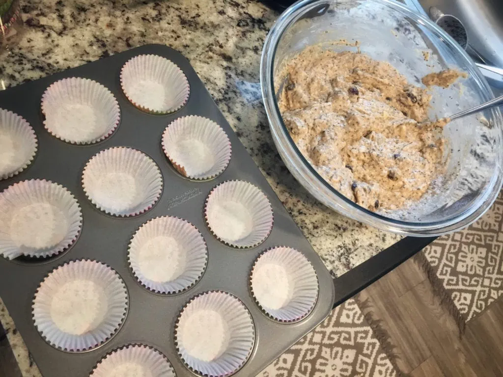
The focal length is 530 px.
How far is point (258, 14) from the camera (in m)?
0.516
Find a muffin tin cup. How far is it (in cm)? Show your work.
Position in the image: (80, 306)
Opposite edges: (39, 332), (121, 278)
Size in the image = √((121 - 39)² + (332 - 278)²) = 98 px
Actual size ≈ 7.0 cm
Distance from the camera = focal length × actual size / size in the image = 530 × 7.0 / 98 = 37.9 cm
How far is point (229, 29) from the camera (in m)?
0.499
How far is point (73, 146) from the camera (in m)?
0.414
